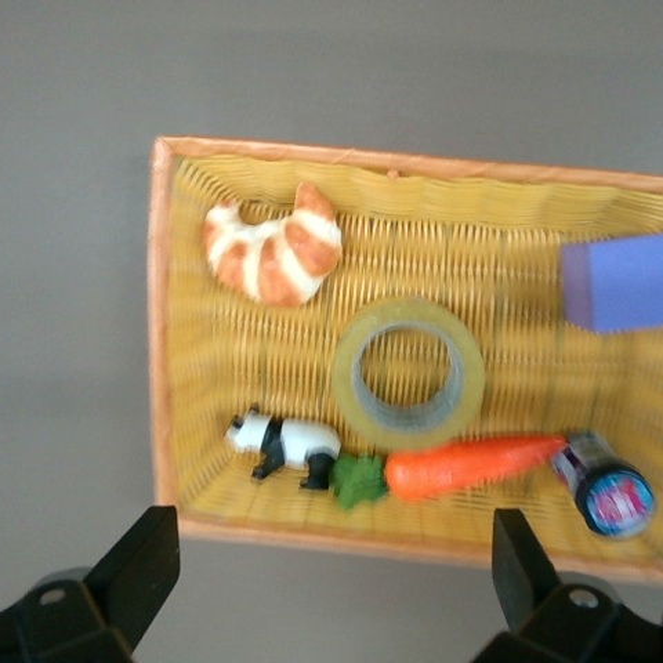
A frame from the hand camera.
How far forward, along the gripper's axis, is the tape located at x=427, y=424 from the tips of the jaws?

23.8 centimetres

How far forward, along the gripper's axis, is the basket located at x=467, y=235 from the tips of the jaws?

26.4 centimetres

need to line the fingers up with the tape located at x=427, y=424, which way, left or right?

right

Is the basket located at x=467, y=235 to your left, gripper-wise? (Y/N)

N

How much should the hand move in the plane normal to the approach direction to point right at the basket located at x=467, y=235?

8.7 centimetres to the right and 11.9 centimetres up

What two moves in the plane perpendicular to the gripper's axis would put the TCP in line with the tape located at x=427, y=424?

5.4 centimetres to the right and 2.4 centimetres down

